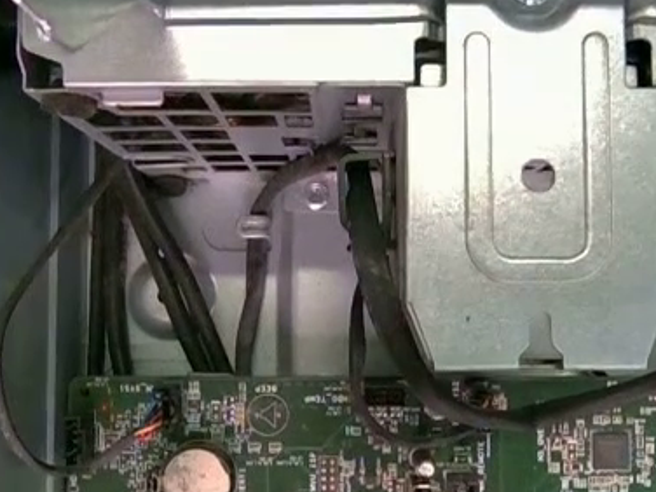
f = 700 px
Operator: dist the spot at pixel (100, 241) to the spot at pixel (173, 266) (inches)? Use a full sentence.
Robot: The distance separating the spot at pixel (100, 241) and the spot at pixel (173, 266) is roughly 1.1 in.
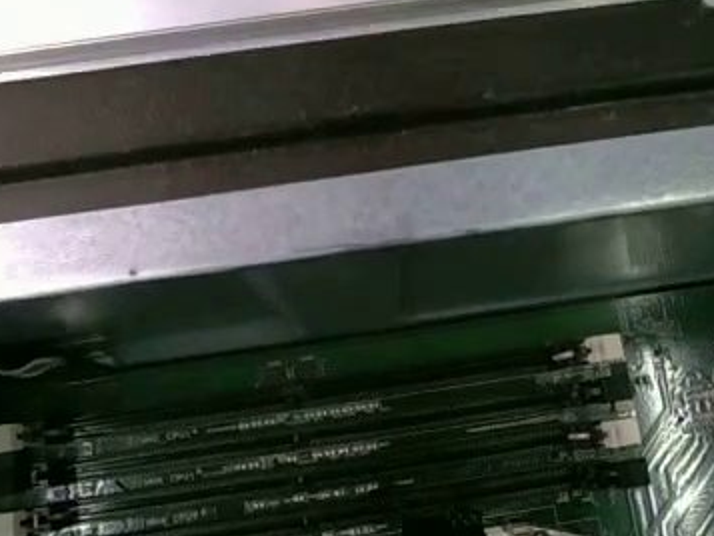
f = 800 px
Operator: dist the spot at pixel (537, 305) to the spot at pixel (203, 437) (inches)? Use a full sentence.
Robot: The distance separating the spot at pixel (537, 305) and the spot at pixel (203, 437) is roughly 3.7 in.
